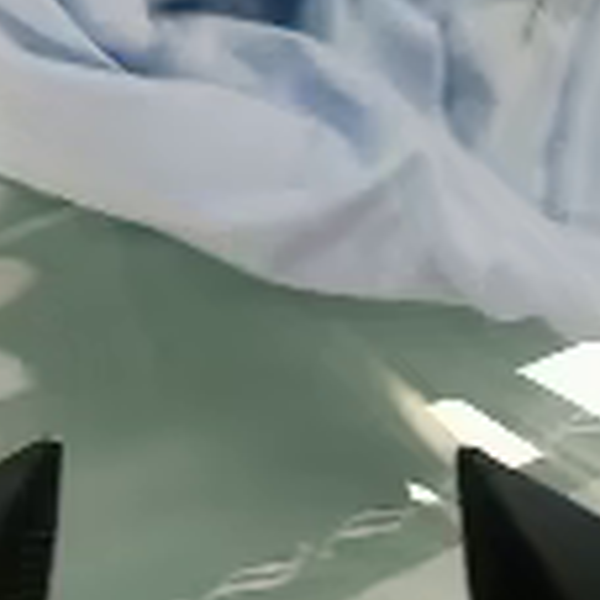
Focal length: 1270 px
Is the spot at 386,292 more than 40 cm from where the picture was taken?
no
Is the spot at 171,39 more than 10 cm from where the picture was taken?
yes
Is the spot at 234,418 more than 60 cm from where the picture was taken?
no
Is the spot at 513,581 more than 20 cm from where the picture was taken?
no
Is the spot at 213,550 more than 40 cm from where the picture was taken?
no
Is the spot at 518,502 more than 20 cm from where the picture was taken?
no
